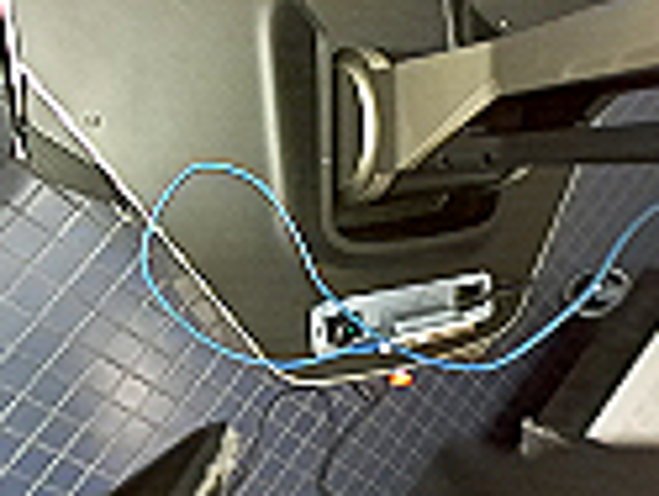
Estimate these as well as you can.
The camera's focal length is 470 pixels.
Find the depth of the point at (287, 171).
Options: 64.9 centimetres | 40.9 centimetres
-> 40.9 centimetres
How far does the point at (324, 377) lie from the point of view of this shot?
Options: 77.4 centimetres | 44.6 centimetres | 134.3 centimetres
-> 44.6 centimetres
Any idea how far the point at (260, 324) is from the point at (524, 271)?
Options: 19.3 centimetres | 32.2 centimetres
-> 32.2 centimetres
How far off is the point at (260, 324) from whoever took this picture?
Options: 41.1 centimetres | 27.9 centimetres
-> 41.1 centimetres
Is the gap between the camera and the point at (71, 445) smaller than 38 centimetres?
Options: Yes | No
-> No
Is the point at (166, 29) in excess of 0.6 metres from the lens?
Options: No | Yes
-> No
